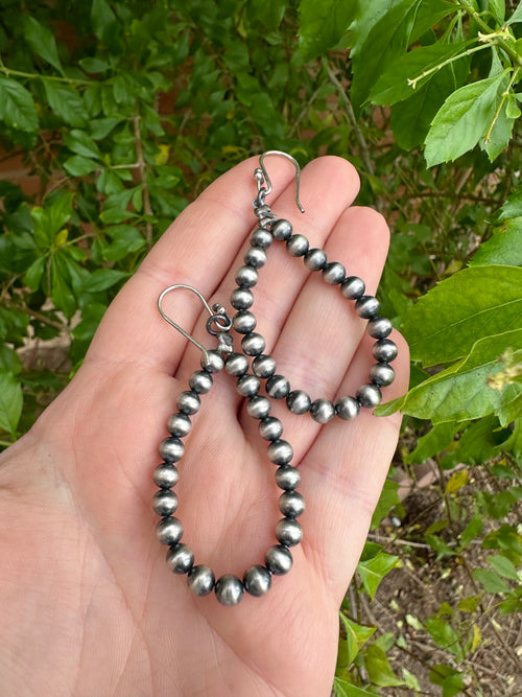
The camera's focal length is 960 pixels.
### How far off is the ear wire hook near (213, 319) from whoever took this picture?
roughly 10.7 inches

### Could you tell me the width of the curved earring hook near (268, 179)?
roughly 0.4 inches

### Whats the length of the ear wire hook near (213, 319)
roughly 1.0 inches

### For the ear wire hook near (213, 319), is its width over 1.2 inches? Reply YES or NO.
NO

